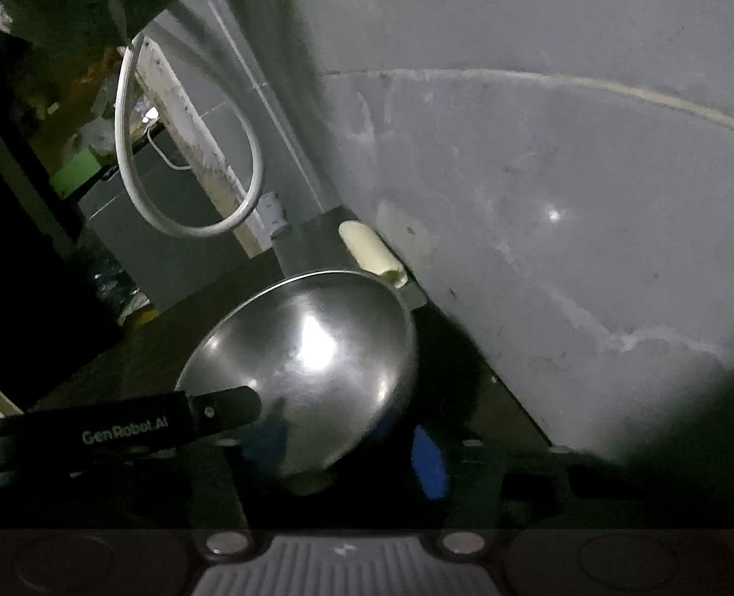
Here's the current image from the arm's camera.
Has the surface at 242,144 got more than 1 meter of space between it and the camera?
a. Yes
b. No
b.
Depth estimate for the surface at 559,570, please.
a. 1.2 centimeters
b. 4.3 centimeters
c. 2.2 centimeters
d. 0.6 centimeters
b.
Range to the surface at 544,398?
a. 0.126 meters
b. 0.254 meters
a.
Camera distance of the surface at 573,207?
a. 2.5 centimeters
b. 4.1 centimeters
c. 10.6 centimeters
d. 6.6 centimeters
d.
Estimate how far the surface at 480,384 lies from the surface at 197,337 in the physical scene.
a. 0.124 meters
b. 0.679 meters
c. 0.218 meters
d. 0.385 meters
c.
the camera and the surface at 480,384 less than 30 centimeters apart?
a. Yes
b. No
a.
